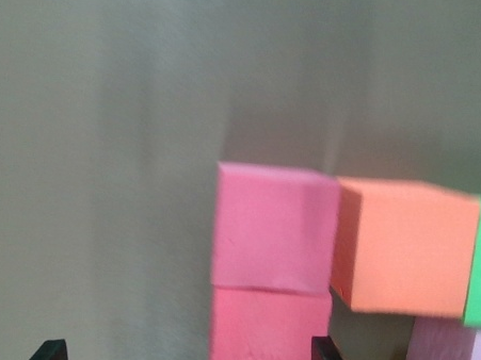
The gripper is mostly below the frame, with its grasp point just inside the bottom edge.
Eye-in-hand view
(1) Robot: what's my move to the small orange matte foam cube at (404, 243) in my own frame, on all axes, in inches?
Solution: To bring the fingertips to the small orange matte foam cube at (404, 243), the gripper must move 4.0 inches right, 1.2 inches up and 1.5 inches forward.
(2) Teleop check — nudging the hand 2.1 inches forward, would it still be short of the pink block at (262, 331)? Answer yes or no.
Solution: no
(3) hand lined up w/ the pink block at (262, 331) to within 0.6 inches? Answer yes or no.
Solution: no
